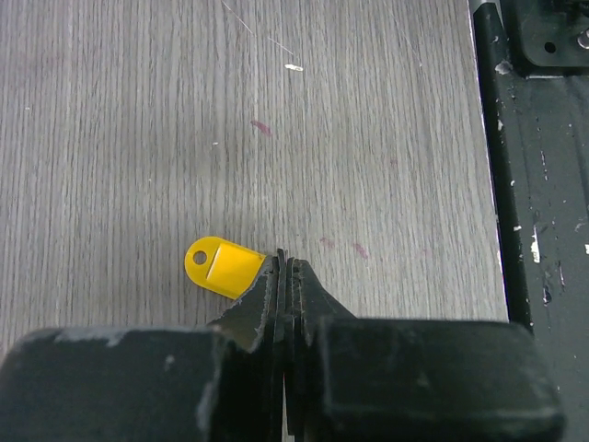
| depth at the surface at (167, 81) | 16.7 centimeters. |
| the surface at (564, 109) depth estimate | 18.5 centimeters. |
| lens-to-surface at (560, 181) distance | 17.9 centimeters. |
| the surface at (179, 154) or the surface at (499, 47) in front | The surface at (179, 154). |
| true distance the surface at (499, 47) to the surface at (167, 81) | 16.9 centimeters. |
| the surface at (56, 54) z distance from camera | 16.4 centimeters. |
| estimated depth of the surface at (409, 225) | 16.8 centimeters. |
